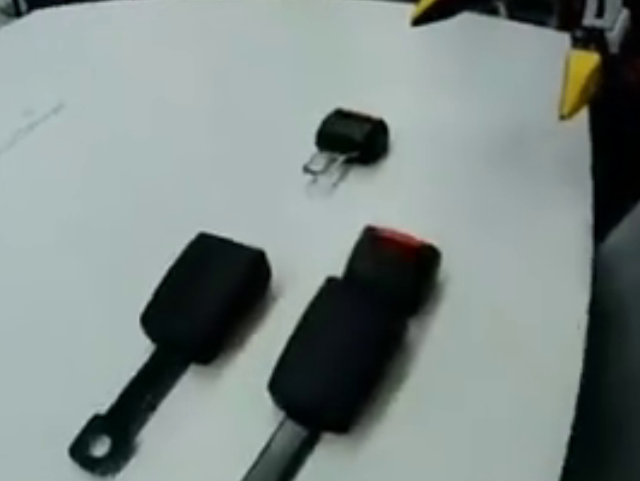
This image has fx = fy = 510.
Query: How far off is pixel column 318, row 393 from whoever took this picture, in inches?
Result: 9.4 in
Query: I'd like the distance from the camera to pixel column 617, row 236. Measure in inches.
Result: 12.6 in
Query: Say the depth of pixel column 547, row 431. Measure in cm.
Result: 24.0 cm
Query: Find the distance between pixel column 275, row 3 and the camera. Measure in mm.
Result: 763 mm
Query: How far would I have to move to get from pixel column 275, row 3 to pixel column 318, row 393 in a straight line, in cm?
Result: 69.9 cm
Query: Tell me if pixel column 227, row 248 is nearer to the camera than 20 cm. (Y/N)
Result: N
